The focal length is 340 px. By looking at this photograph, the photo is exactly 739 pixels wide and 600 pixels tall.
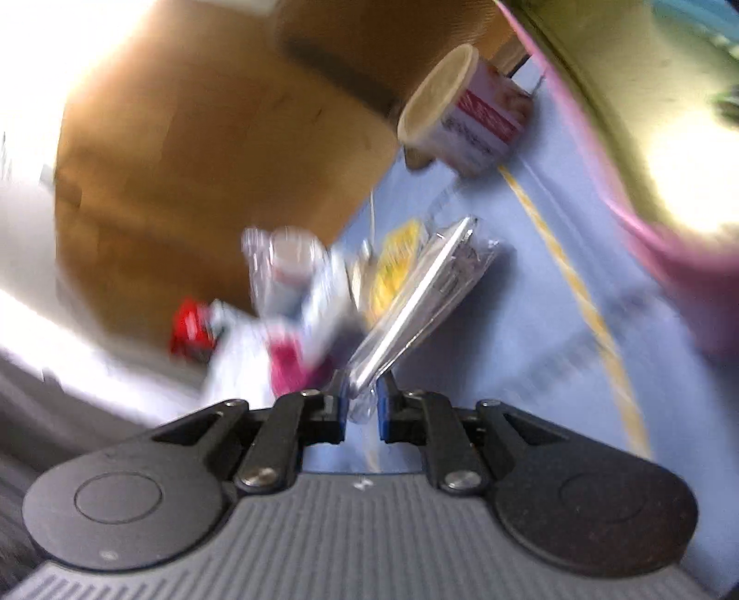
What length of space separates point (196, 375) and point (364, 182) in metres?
0.675

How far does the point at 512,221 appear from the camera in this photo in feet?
0.540

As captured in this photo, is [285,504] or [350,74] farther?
[350,74]

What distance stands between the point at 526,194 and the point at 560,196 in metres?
0.024

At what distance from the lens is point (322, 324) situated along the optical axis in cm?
27.4

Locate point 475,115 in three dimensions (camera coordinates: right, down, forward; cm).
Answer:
(6.7, -10.6, 17.3)

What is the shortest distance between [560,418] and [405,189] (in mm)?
259

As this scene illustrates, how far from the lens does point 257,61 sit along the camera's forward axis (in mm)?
363

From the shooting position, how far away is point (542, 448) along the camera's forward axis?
61mm

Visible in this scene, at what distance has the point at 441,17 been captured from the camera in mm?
288

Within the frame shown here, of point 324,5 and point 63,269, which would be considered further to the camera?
point 63,269

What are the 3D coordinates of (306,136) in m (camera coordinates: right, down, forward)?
(-0.075, -0.227, 0.446)

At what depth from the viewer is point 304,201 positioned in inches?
20.28

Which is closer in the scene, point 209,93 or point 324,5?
point 324,5

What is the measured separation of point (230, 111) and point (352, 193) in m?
0.215

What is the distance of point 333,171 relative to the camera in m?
0.481

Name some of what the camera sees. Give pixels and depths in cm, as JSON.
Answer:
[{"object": "pink cloth", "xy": [288, 364], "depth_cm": 29.7}]

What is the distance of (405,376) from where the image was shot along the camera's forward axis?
0.201m
